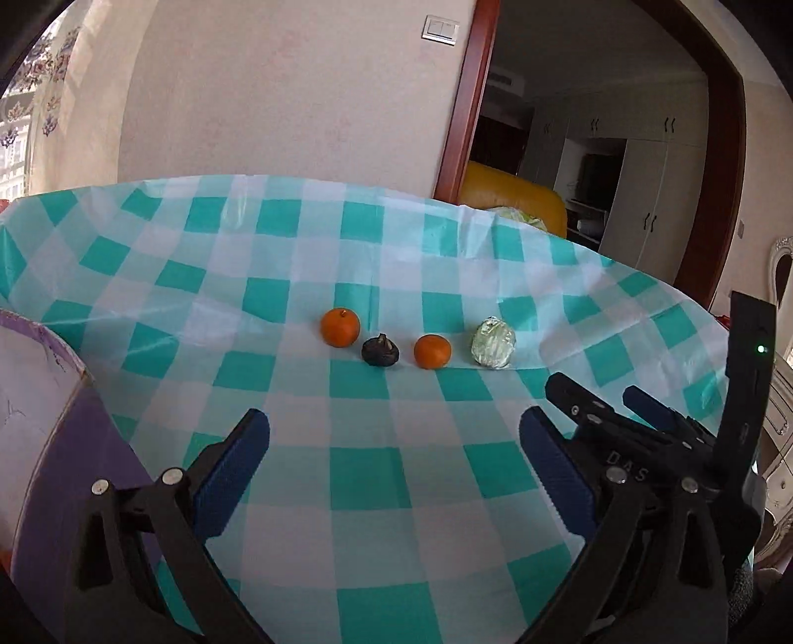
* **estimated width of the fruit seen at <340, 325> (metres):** 0.04
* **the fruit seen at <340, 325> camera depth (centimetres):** 33
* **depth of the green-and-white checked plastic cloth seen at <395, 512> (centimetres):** 18
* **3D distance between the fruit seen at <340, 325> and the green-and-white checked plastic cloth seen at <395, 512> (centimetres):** 20
